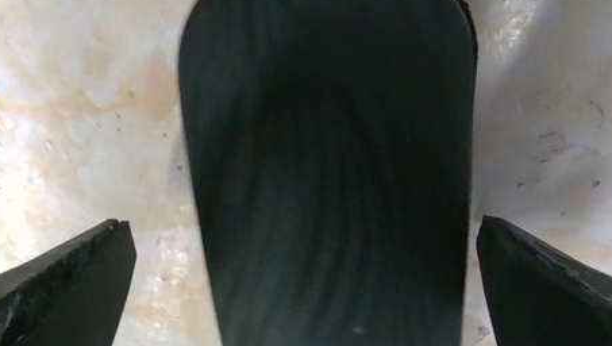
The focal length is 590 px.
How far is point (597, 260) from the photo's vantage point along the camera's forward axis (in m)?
0.155

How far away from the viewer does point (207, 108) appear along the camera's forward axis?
0.122 metres

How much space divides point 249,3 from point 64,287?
62mm

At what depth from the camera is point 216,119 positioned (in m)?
0.122

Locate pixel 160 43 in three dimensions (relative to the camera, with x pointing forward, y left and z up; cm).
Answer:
(14.7, 3.7, 3.3)

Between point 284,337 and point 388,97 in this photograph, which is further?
point 284,337

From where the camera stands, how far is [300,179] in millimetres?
124

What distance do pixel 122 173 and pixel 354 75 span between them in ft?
0.289

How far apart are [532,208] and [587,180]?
0.015 m

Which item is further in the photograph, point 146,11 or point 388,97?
point 146,11

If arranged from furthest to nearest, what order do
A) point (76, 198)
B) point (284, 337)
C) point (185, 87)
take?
point (76, 198), point (284, 337), point (185, 87)

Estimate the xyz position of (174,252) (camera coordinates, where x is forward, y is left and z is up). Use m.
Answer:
(0.184, 0.041, -0.024)

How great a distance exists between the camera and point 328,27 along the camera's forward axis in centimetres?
10.9

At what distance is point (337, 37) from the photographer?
0.359 feet

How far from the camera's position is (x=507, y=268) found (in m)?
0.126

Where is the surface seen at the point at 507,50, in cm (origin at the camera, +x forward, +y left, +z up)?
(13.0, -4.6, 2.8)

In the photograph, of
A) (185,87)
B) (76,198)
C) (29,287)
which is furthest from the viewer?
(76,198)

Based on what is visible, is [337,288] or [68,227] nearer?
[337,288]

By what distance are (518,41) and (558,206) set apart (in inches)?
1.82

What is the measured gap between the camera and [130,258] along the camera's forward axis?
5.78 inches

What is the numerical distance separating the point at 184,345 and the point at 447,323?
10.2 cm

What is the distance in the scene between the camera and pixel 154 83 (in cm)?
15.3
